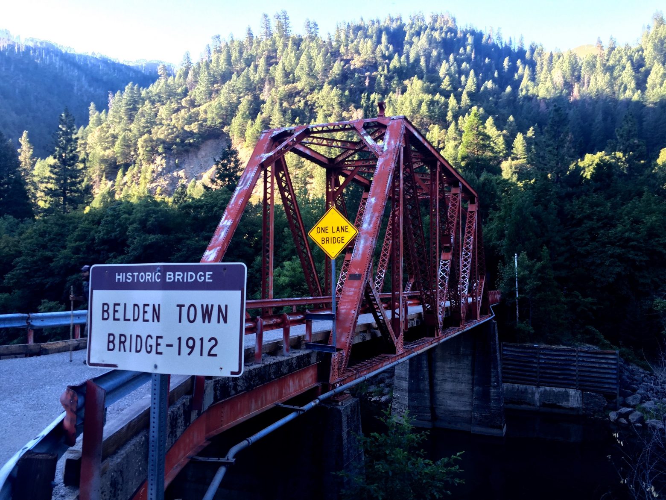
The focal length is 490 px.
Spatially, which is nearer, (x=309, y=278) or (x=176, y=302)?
(x=176, y=302)

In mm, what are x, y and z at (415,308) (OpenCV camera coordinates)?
(3303, 2360, 19688)

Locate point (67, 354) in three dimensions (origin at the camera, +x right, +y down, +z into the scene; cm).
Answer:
(-580, 228, 1069)

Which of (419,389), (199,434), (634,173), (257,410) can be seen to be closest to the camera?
(199,434)

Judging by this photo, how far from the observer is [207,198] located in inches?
1586

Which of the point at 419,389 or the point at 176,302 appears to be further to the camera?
the point at 419,389

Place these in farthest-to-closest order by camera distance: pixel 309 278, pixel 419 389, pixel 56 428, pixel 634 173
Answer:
pixel 634 173 → pixel 419 389 → pixel 309 278 → pixel 56 428

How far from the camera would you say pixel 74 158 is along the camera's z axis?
62531mm

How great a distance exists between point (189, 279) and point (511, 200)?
137ft

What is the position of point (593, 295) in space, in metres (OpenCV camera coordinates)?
(20.07, 3.51, 37.78)

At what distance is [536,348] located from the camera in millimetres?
29891

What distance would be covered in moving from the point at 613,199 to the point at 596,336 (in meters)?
16.7

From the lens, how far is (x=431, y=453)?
74.9 ft

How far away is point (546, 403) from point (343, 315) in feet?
83.5

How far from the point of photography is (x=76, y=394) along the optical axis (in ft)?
10.2

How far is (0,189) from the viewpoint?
173ft

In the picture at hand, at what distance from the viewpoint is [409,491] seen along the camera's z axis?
827 cm

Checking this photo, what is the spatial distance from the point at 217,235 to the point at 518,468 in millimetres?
18306

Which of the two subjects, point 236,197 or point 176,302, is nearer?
point 176,302

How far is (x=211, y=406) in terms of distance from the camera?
535 centimetres

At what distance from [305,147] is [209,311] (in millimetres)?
10537

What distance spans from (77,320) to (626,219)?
135ft

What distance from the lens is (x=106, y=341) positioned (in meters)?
2.79
